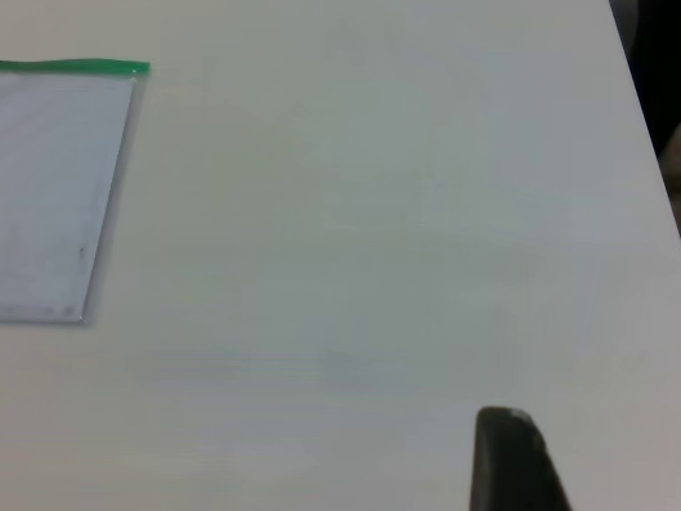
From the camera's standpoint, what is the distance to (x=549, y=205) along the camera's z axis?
0.580 m

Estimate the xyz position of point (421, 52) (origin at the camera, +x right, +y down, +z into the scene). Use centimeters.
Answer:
(6.7, -16.9, 65.2)

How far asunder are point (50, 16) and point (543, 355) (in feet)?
1.569

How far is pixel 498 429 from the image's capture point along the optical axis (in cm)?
11.5

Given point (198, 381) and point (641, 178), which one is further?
point (641, 178)

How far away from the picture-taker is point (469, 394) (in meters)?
0.503

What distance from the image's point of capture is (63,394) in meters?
0.487

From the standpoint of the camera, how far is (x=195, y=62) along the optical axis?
2.077 feet

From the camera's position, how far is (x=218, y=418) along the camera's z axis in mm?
484

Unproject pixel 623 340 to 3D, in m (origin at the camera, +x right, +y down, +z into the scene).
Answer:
(0.187, 0.056, 0.529)

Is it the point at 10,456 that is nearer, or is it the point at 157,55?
the point at 10,456

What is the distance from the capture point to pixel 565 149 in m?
0.607

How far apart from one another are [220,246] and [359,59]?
0.208 metres

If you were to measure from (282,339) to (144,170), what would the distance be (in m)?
0.171

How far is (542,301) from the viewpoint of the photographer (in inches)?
21.25

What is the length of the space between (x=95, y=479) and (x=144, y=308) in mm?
114

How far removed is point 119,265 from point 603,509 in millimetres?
344

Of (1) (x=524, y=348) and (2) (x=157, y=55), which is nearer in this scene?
(1) (x=524, y=348)

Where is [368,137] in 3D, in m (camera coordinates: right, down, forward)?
(0.022, -0.091, 0.603)

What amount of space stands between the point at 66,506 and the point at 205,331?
132 millimetres

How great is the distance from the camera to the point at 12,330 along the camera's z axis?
1.665 feet
